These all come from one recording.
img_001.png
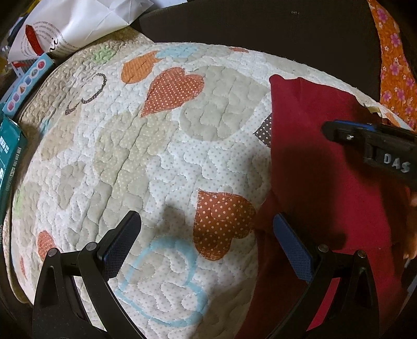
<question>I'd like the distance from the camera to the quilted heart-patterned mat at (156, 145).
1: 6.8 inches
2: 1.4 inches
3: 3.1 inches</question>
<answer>1</answer>
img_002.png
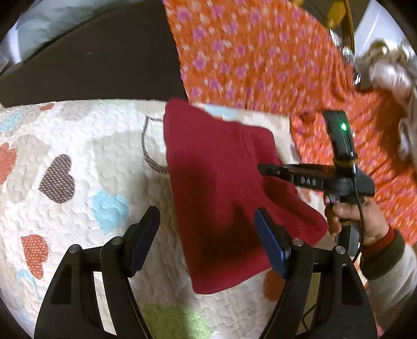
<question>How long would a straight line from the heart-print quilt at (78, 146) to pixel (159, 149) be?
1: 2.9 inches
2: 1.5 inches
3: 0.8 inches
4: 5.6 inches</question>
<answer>4</answer>
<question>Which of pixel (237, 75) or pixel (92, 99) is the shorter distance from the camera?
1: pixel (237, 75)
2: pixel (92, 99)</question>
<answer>2</answer>
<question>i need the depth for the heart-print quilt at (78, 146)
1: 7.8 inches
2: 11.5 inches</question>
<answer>1</answer>
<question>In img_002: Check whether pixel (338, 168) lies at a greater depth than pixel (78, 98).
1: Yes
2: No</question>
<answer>2</answer>
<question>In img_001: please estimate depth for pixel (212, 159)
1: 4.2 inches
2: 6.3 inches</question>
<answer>2</answer>
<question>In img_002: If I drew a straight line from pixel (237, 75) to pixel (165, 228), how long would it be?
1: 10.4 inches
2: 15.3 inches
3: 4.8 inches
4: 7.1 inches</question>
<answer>2</answer>
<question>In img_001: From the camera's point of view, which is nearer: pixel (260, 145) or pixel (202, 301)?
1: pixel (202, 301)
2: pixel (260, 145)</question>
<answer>1</answer>
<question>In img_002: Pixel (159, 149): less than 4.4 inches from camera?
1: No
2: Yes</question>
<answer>1</answer>
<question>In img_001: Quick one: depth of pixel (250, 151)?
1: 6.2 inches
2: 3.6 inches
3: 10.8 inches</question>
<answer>1</answer>
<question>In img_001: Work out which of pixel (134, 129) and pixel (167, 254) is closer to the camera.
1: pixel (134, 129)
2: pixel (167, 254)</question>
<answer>2</answer>
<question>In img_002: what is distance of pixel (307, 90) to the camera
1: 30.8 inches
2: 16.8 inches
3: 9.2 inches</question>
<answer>2</answer>
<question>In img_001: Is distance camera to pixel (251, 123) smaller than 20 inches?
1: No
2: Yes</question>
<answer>2</answer>
